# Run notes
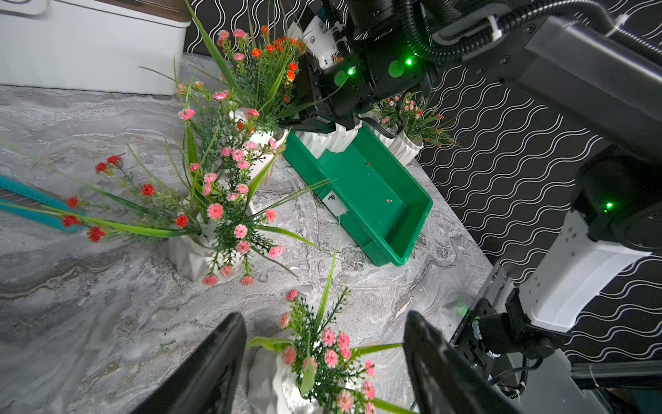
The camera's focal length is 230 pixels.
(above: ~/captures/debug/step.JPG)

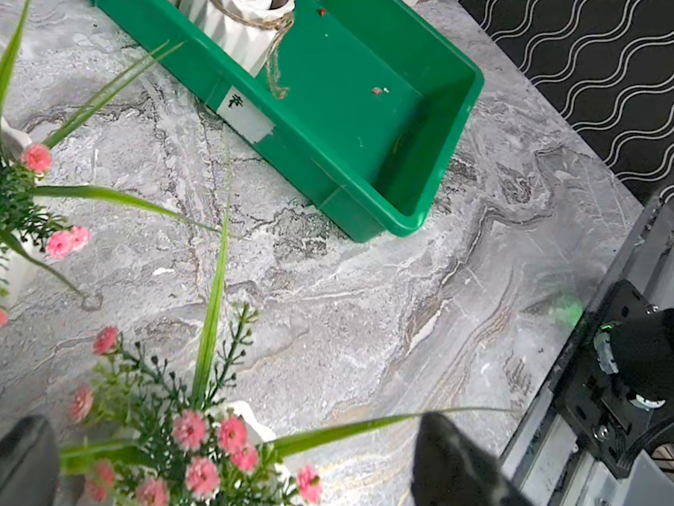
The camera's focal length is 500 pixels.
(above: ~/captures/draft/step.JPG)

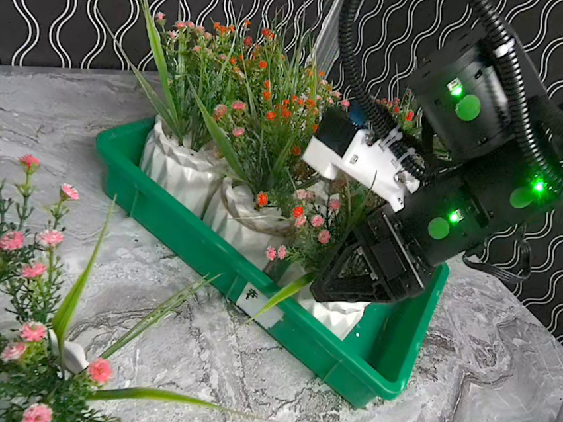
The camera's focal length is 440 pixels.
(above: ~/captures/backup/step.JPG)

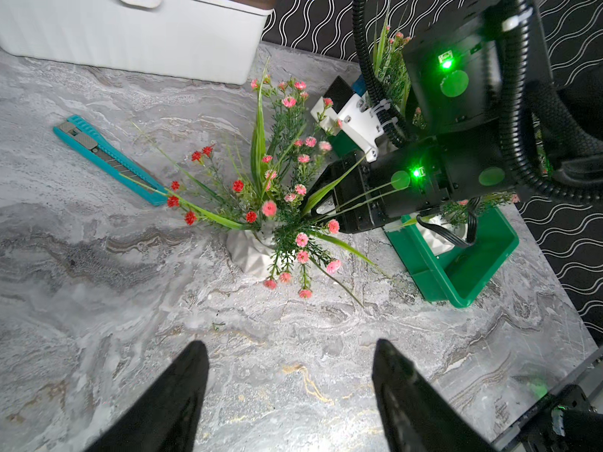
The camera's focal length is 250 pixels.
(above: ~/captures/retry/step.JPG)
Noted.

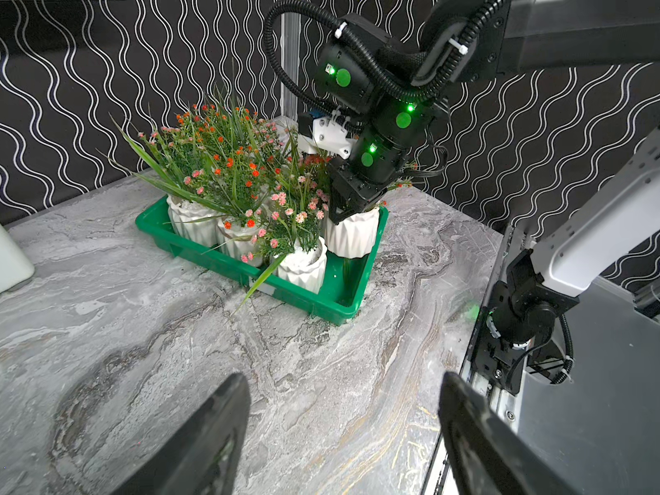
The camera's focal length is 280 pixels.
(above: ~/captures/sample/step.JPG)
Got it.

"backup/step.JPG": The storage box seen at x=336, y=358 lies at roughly 40.0 cm from the camera.
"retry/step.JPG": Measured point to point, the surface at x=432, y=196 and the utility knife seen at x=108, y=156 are 35.4 cm apart.
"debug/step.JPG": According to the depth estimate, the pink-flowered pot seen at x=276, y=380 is 20.6 cm from the camera.
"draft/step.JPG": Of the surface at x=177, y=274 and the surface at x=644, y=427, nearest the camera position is the surface at x=177, y=274.
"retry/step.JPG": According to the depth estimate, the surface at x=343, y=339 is 34.1 cm from the camera.
